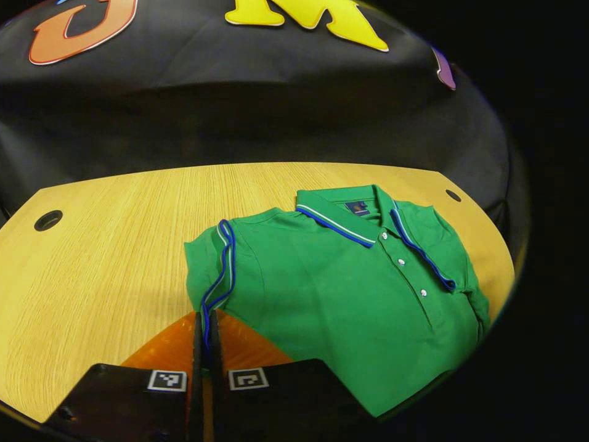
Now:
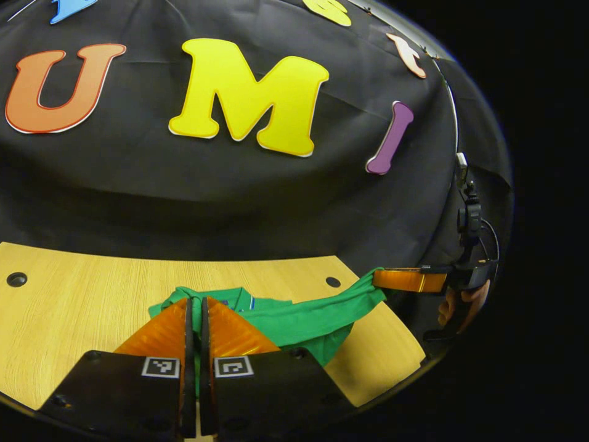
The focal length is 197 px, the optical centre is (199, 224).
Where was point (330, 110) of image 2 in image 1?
out of view
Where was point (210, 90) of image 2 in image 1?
out of view
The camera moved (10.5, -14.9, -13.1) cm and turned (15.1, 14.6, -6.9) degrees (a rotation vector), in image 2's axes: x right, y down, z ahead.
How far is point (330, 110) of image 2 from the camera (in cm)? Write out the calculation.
Same point in image 1: out of view, so can't triangulate
Depth ≈ 31.8 cm
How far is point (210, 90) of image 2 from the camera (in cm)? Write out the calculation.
Same point in image 1: out of view, so can't triangulate
Depth ≈ 30.3 cm
